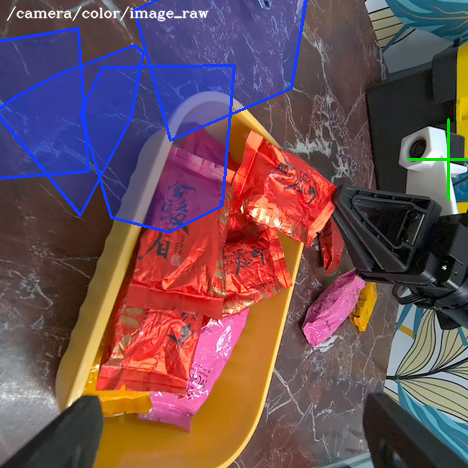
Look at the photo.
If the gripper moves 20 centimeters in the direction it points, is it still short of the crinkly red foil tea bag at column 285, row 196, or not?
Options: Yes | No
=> No
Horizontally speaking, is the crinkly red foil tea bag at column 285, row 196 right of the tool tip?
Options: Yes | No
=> Yes
